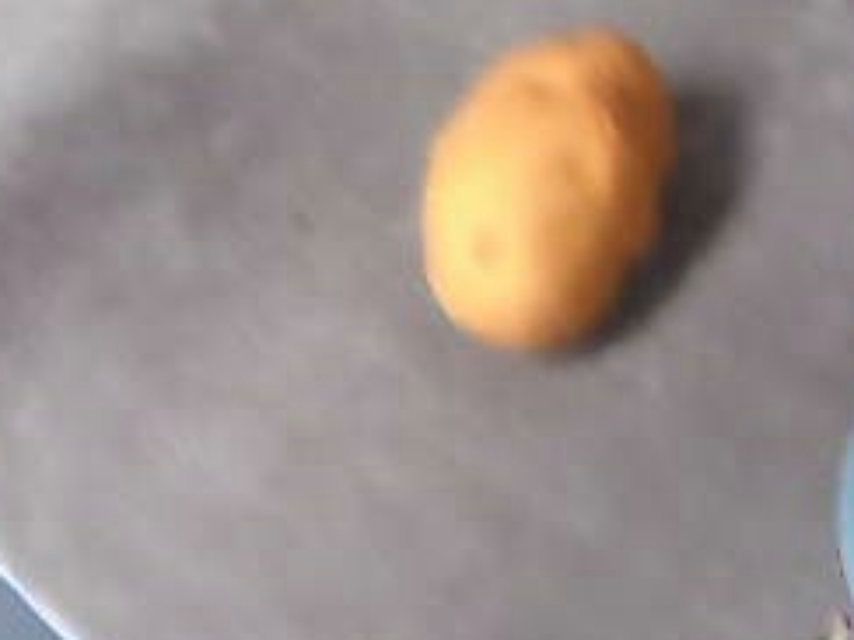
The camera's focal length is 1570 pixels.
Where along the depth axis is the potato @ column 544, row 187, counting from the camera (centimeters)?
Maybe 42 centimeters.

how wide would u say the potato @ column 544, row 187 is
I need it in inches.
Looks like 3 inches.

